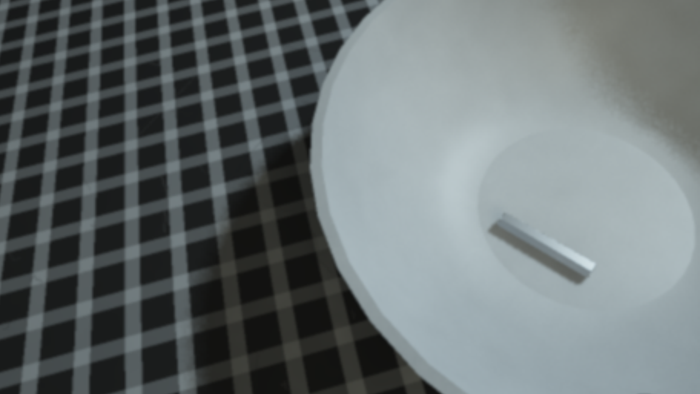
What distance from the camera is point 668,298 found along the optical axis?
5.74 inches

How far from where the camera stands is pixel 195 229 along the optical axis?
7.17 inches

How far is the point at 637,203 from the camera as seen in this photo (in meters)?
0.163

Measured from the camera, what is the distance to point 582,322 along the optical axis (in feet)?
0.476

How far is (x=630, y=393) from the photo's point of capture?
0.124 m

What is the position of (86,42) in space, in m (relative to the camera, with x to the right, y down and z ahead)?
(-0.127, -0.075, 0.242)

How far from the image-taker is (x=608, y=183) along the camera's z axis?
168 mm

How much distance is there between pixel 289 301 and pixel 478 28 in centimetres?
11.8

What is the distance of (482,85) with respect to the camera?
0.600ft

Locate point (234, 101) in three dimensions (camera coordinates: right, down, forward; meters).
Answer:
(-0.049, -0.041, 0.212)

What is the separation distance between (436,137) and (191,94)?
11.1 centimetres

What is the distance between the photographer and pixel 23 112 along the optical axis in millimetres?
223
